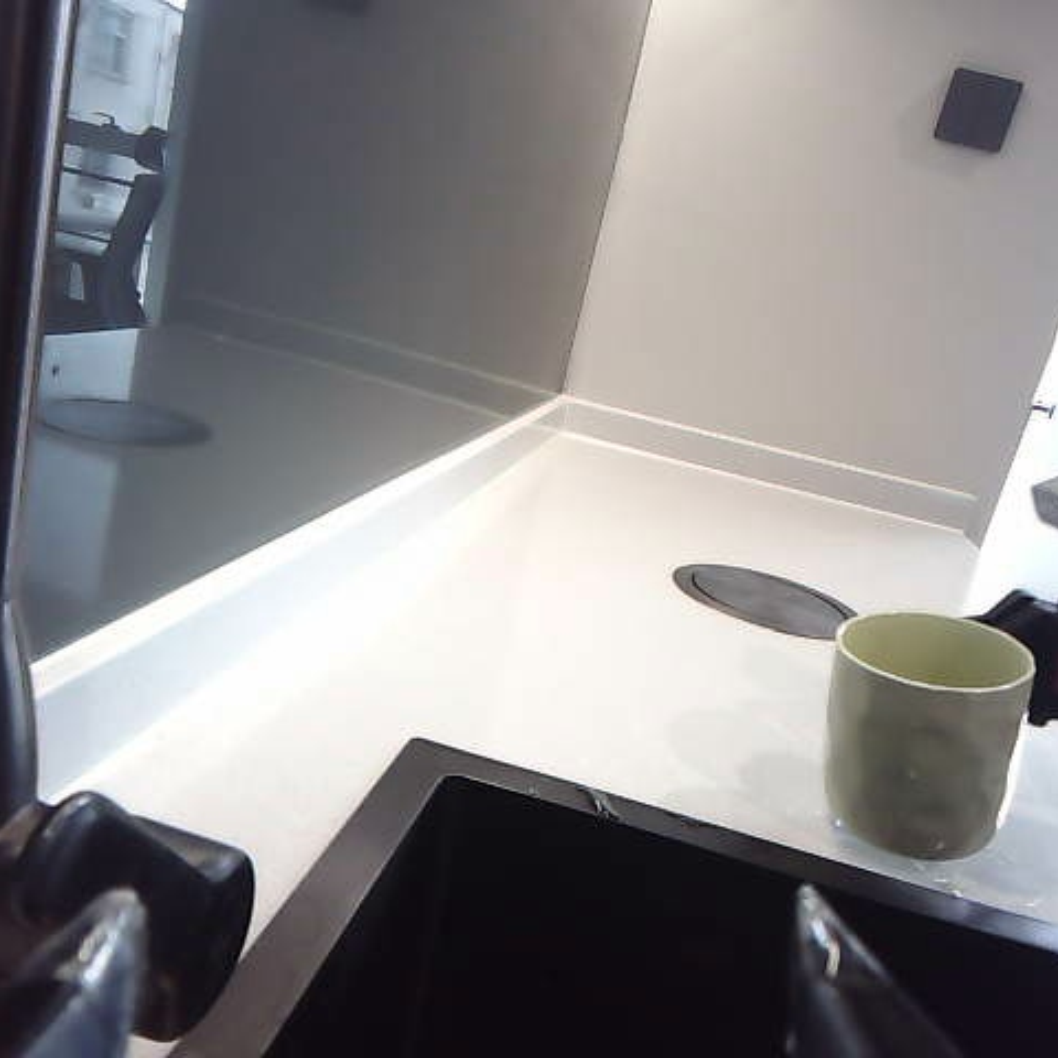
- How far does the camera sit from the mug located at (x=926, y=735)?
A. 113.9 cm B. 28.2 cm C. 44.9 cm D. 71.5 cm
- C. 44.9 cm
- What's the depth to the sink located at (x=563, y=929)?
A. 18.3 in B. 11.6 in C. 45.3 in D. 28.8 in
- A. 18.3 in
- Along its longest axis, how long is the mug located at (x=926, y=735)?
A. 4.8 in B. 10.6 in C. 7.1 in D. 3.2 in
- A. 4.8 in
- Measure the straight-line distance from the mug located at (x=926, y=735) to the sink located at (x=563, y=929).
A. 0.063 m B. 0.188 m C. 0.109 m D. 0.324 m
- B. 0.188 m
